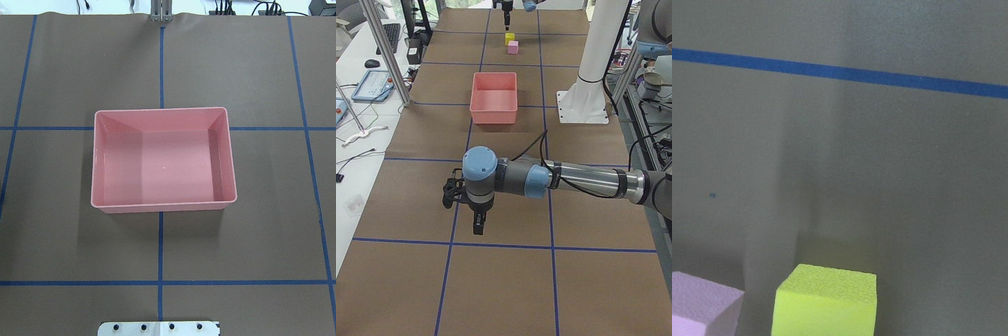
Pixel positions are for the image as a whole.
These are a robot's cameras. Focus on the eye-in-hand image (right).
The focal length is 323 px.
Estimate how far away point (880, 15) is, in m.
0.258
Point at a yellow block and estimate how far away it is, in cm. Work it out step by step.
Location: (826, 301)
Opposite edges: (775, 299), (877, 299)
Span in the image = 877 − 775 = 102 px
Real span ≈ 6.1 cm
Depth = focal length × real span ÷ span in the image = 323 × 6.1 ÷ 102 = 19.3 cm
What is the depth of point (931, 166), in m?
0.251
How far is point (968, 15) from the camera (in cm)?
25.3
